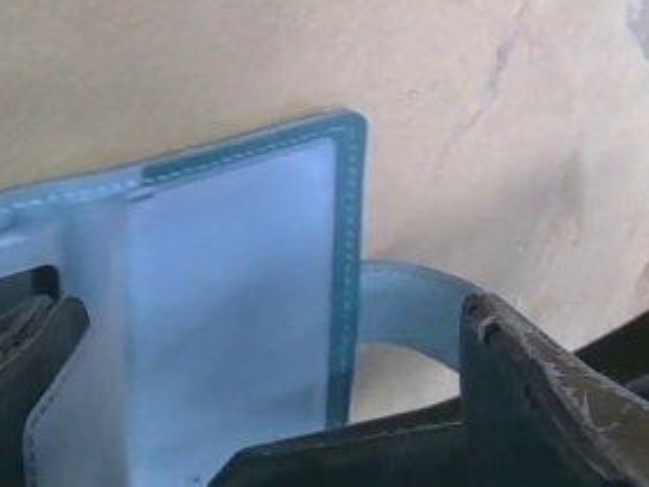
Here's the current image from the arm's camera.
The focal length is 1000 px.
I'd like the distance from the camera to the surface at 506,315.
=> 13.3 centimeters.
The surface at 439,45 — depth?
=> 23.8 centimeters.
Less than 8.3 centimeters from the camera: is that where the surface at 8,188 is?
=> No.
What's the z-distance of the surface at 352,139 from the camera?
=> 22.0 centimeters.
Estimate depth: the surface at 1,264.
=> 16.3 centimeters.
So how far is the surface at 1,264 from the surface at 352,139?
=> 8.6 centimeters.
